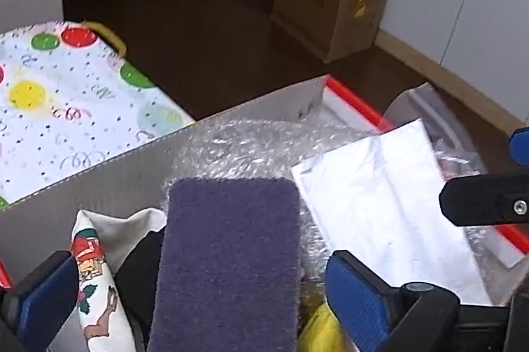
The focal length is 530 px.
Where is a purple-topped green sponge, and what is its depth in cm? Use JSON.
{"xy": [224, 284], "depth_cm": 23.9}
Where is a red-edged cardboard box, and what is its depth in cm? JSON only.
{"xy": [96, 187], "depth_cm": 31.1}
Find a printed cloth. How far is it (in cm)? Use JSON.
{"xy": [96, 299], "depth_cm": 25.1}
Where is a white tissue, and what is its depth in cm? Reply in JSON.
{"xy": [383, 208], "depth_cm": 27.5}
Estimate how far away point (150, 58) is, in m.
1.831
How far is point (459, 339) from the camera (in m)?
0.087
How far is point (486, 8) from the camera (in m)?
1.552
